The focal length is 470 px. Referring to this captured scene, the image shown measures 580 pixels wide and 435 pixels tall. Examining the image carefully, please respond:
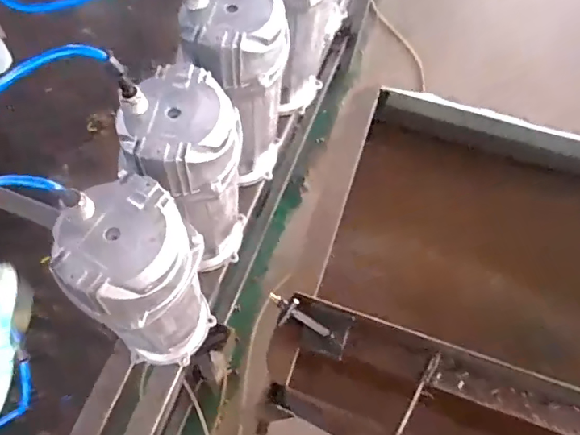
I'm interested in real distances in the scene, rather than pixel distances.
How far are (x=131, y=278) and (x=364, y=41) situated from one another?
6.671 feet

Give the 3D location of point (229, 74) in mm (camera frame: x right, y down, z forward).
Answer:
(-73, -164, 544)

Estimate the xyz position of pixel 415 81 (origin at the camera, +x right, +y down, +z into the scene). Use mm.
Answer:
(482, -542, 2036)

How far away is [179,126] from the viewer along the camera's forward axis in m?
0.458

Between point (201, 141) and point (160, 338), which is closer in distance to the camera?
point (201, 141)

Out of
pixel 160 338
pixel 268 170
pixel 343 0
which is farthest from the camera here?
pixel 343 0

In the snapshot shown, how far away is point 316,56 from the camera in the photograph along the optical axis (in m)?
0.757

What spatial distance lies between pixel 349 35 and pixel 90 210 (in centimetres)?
172.2

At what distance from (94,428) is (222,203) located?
351 mm

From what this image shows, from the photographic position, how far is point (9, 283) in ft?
1.091

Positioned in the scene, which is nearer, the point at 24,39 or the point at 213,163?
the point at 213,163

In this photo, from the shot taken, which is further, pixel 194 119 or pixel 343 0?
pixel 343 0

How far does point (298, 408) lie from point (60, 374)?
0.335 m

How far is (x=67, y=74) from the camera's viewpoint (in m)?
0.794

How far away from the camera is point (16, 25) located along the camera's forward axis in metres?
0.828

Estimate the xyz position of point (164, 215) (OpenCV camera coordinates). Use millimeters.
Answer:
(-114, -2, 410)

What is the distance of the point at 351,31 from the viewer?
6.316 ft

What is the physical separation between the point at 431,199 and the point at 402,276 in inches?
7.61

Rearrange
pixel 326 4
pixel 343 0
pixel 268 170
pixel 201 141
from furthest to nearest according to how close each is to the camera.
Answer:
pixel 343 0 → pixel 268 170 → pixel 326 4 → pixel 201 141

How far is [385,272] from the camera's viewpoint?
3.707 feet

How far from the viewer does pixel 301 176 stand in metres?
1.723

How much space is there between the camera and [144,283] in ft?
1.254

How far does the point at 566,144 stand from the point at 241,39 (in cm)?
67.6
